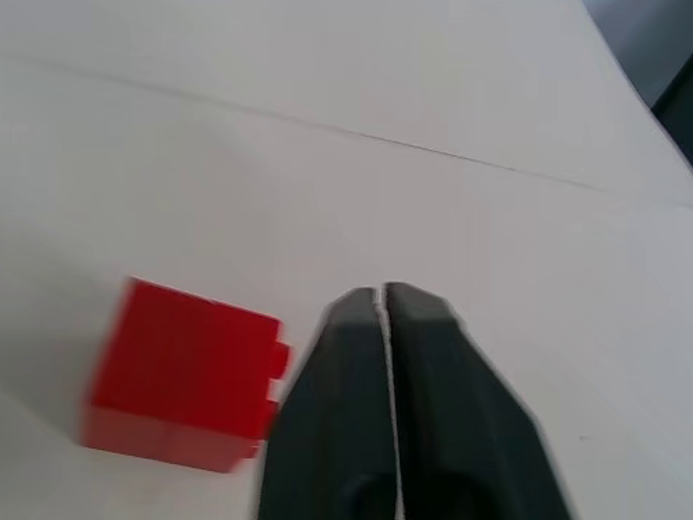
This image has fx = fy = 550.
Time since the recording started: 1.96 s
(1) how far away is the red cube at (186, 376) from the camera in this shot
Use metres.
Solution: approximately 0.12 m
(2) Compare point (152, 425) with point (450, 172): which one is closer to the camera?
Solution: point (152, 425)
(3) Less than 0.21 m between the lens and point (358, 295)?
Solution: yes
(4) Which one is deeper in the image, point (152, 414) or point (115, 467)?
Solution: point (115, 467)
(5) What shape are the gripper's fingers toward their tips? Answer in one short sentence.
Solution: They taper to narrower, blunt tips.
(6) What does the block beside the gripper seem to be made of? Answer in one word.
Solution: Plastic
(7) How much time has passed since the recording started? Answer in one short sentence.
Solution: 1.96 seconds have passed since the recording started.
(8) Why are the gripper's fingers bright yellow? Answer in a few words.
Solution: They're not yellow; they're black.
